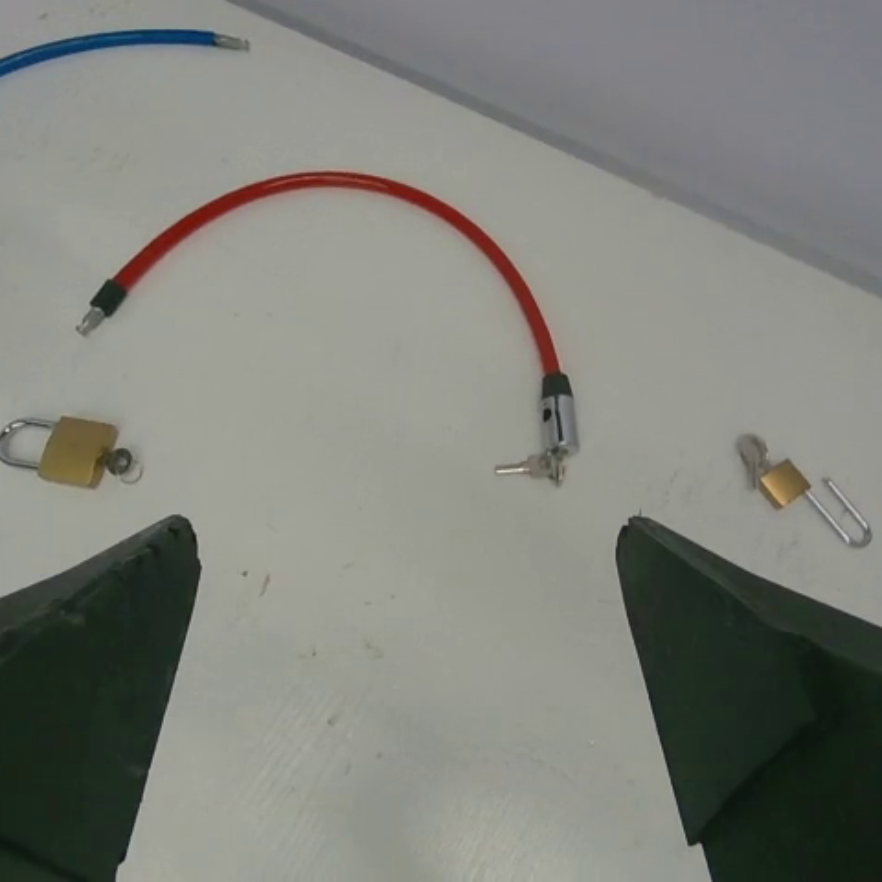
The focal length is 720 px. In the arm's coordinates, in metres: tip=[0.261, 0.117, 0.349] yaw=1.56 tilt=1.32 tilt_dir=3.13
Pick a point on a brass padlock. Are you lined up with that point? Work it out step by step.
Brass padlock: pixel (79, 451)
Spot straight below the gripper: (401, 698)
Offset right in the picture ~ -0.228 m
Offset up in the picture ~ 0.160 m
Picture right, in the arm's axes = (cos(yaw), sin(yaw)) = (cos(1.56), sin(1.56)) = (0.011, 1.000)
Picture up, in the arm's axes = (-sin(yaw), cos(yaw)) = (-1.000, 0.011)
Move = offset right * picture right + offset up * picture up = -0.228 * (0.011, 1.000) + 0.160 * (-1.000, 0.011) = (-0.163, -0.226) m
New position = tip + move = (0.261, 0.117) + (-0.163, -0.226) = (0.098, -0.109) m
Distance to move = sqrt((-0.163)**2 + (-0.226)**2) = 0.279 m
Lined up (within 0.02 m)? 0.279 >= 0.02, so no
